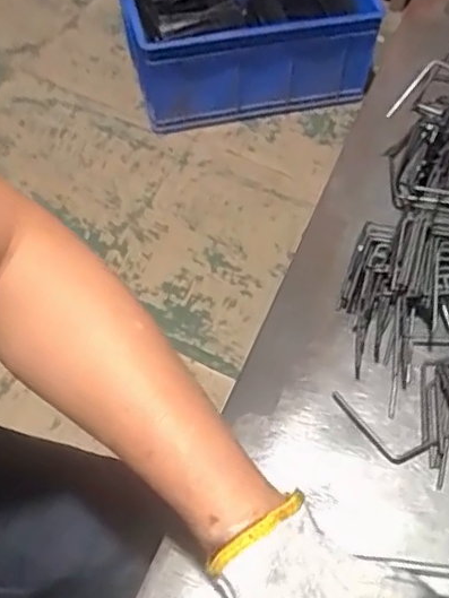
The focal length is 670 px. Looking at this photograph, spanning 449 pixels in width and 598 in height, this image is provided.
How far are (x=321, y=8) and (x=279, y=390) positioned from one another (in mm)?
1388

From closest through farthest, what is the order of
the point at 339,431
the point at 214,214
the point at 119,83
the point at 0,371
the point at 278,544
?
1. the point at 278,544
2. the point at 339,431
3. the point at 0,371
4. the point at 214,214
5. the point at 119,83

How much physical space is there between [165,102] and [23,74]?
43.5 centimetres

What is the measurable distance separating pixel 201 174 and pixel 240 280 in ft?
0.956

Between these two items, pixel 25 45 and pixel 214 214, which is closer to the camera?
pixel 214 214

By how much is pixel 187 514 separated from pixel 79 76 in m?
1.535

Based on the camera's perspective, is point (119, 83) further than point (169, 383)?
Yes

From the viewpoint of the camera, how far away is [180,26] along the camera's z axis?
1527 mm

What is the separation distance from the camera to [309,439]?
16.04 inches

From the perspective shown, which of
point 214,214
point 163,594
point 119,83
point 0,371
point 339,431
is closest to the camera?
point 163,594

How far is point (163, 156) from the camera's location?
151.4 centimetres

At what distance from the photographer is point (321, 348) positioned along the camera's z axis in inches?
17.52

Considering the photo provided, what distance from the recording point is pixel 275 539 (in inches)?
11.17

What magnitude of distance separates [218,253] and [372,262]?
3.041ft

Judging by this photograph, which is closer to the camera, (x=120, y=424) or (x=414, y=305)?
(x=120, y=424)

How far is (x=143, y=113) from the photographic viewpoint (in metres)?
1.577

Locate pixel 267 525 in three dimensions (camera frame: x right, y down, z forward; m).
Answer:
(0.018, 0.097, 0.286)

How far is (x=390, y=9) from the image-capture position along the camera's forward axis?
1.830 m

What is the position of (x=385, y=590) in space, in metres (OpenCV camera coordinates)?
(0.070, 0.127, 0.291)

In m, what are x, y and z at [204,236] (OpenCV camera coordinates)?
(-0.042, -0.128, 1.401)

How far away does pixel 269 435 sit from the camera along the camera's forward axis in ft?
1.345

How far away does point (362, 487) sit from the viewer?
15.26 inches

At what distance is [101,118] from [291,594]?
1.467 meters
